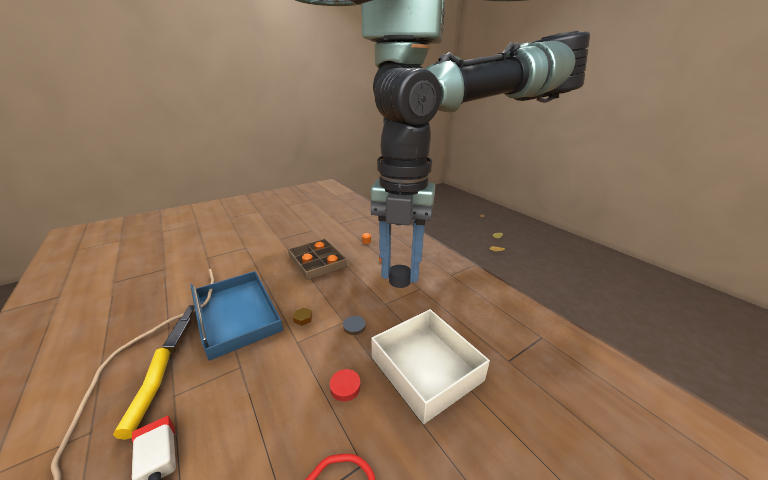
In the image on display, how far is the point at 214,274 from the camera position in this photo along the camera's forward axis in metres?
0.700

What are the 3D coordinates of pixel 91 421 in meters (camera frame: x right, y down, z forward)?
(-0.384, 0.239, 0.408)

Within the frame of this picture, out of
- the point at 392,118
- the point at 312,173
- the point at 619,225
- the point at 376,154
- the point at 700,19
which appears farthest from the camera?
the point at 376,154

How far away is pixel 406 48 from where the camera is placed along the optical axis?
0.588 m

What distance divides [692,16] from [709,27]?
0.110 meters

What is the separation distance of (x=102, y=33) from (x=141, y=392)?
2258mm

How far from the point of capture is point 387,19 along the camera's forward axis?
56.6 centimetres

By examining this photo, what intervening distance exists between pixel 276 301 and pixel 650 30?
8.582ft

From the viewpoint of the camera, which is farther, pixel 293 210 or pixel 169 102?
pixel 169 102

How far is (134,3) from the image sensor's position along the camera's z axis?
1.751 m

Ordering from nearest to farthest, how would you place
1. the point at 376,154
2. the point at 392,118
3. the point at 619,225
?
the point at 392,118
the point at 619,225
the point at 376,154

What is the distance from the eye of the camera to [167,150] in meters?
2.107

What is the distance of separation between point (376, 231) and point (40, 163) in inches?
87.13

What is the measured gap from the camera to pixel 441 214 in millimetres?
2906

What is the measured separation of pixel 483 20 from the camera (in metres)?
2.755

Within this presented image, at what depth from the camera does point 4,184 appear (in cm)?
175.6

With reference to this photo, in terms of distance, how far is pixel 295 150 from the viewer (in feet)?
8.487

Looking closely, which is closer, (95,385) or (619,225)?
(95,385)

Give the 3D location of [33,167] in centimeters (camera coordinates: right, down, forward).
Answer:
(-202.5, -41.9, 179.2)

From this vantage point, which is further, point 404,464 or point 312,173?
point 312,173

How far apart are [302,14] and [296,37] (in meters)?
0.155

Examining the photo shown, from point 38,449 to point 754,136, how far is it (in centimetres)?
282.4

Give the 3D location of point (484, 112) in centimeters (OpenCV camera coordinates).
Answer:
(97.0, -123.0, 299.3)
